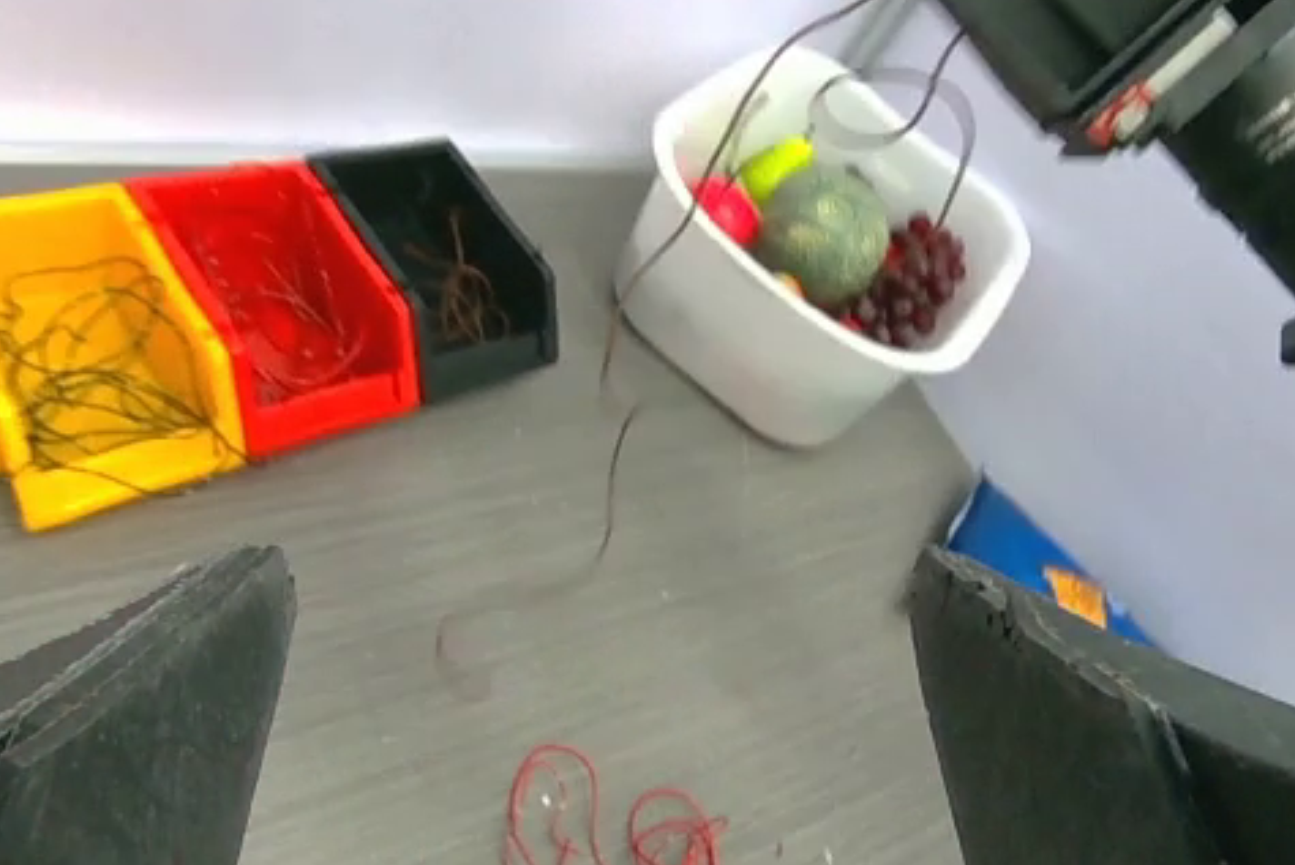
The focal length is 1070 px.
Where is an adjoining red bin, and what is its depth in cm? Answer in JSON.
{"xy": [309, 315], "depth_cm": 72.0}
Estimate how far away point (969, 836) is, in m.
0.127
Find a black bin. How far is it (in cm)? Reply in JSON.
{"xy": [423, 214], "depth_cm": 80.2}
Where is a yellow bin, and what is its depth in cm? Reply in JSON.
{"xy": [91, 364], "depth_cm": 62.3}
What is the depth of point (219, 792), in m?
0.121
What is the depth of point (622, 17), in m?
0.888
